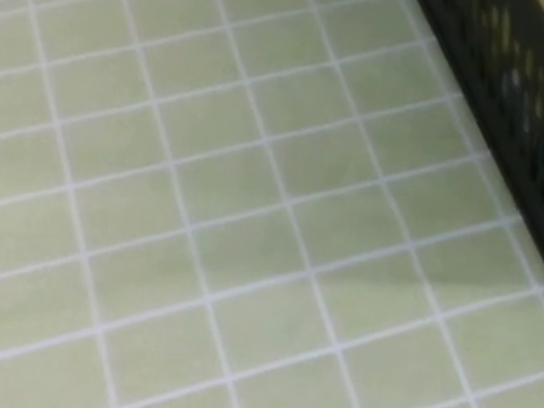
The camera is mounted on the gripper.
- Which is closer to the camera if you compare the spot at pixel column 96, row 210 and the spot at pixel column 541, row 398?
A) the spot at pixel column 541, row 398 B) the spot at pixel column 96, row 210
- A)
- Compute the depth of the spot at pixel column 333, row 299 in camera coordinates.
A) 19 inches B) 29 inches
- A)
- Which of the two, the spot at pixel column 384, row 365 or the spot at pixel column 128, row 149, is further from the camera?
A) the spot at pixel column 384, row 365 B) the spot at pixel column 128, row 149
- B)
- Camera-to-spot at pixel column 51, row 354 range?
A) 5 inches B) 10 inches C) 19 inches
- C)
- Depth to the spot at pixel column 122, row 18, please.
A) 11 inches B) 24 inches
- B)
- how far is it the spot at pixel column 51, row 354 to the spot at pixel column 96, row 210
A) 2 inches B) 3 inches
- B)
